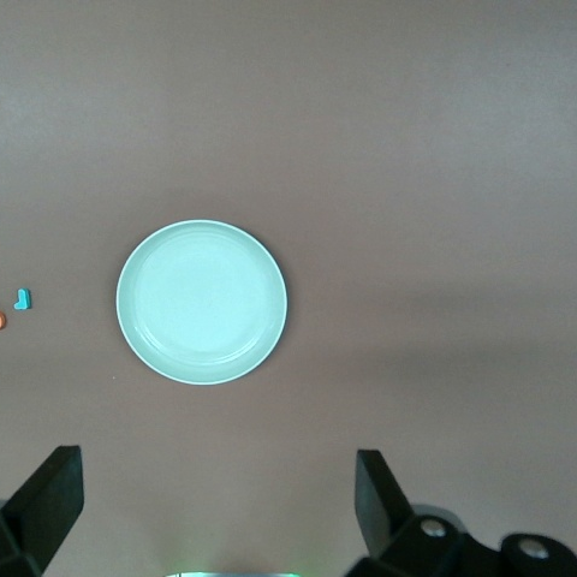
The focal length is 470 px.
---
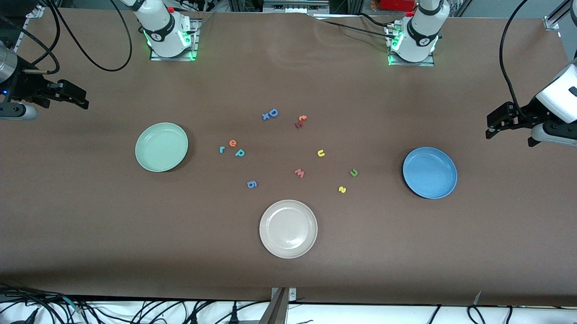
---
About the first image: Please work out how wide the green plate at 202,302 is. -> 20.1 centimeters
